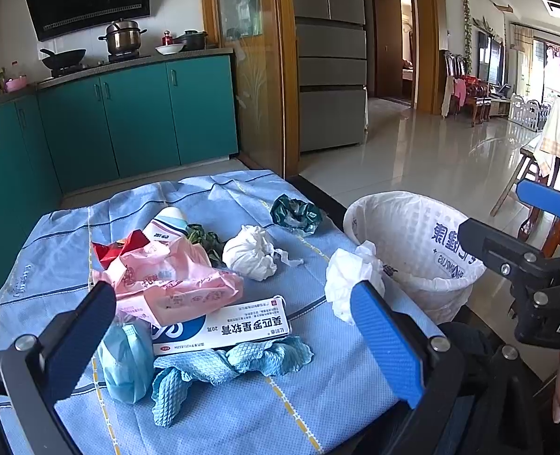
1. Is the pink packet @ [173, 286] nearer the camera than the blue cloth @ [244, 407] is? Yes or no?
no
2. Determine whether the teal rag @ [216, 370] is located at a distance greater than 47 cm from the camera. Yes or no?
no
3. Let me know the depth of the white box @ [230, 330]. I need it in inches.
Close to 10.3 in.
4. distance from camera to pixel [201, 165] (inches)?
The depth is 74.2 in.
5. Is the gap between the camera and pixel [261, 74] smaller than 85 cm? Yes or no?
no
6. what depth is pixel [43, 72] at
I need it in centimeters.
Pixel [43, 72] sits about 131.9 cm away.
